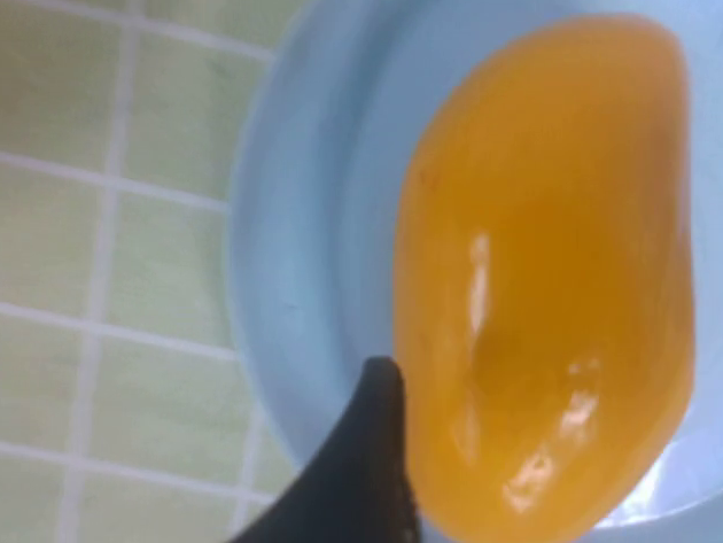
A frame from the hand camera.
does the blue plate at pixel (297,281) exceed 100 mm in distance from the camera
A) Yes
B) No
A)

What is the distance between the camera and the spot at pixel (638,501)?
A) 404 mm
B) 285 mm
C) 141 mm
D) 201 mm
D)

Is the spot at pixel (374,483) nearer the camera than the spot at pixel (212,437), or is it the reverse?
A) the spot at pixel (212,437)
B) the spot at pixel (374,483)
B)

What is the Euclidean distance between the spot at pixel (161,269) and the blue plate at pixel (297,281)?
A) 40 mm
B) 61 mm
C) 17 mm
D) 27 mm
A)

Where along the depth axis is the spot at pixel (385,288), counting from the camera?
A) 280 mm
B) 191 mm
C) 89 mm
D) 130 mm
B)

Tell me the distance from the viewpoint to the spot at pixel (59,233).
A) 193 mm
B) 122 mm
A)

